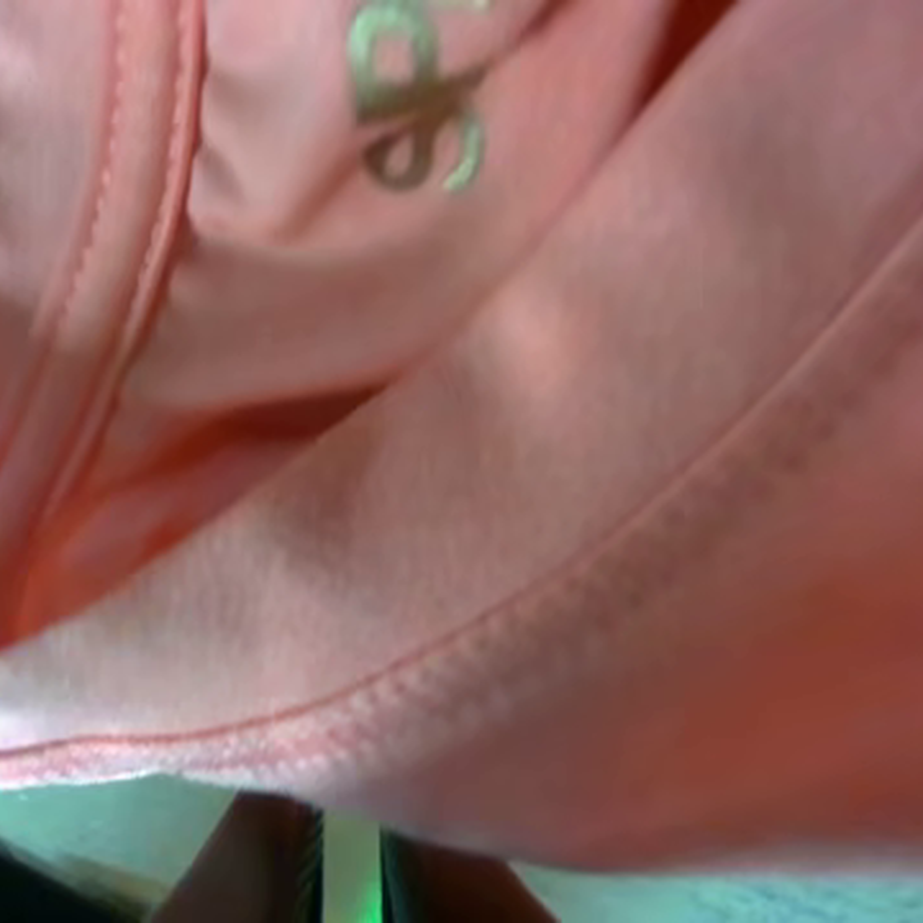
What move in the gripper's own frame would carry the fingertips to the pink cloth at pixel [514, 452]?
It needs 1.4 centimetres right, 4.3 centimetres up and 1.0 centimetres back.
